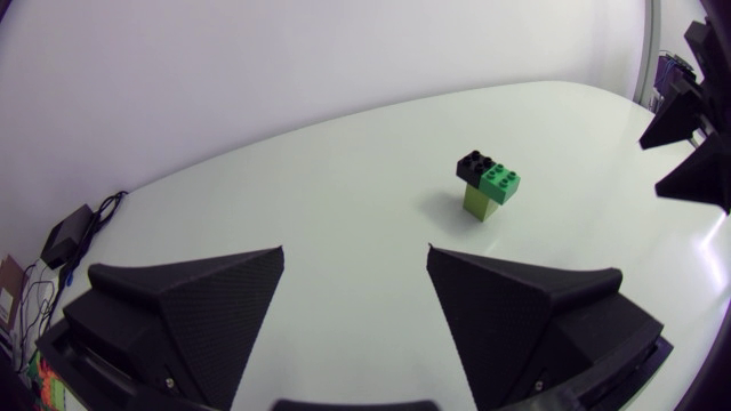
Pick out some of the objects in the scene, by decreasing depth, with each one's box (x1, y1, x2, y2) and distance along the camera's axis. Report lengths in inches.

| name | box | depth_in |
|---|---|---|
| green toy brick | [463, 184, 499, 221] | 10.1 |
| black toy brick | [457, 150, 496, 188] | 9.6 |
| green toy brick | [479, 164, 521, 204] | 8.7 |

